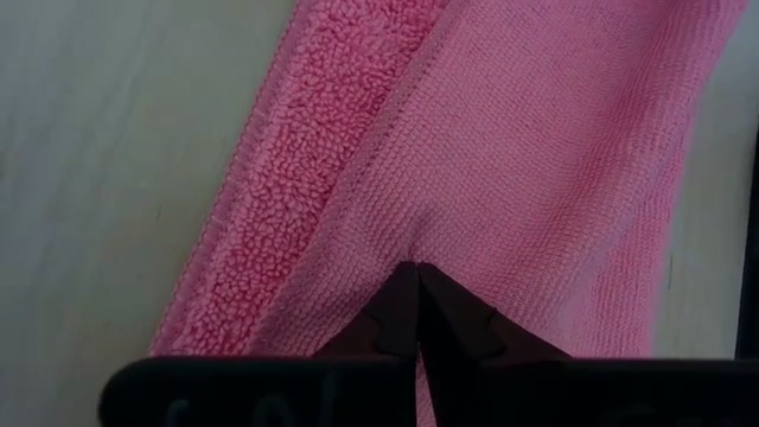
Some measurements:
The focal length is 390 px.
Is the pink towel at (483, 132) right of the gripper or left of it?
Right
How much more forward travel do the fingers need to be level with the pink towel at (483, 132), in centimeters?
2.6 cm
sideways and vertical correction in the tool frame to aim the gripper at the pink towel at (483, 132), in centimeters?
Right 2.1 cm, then up 3.9 cm
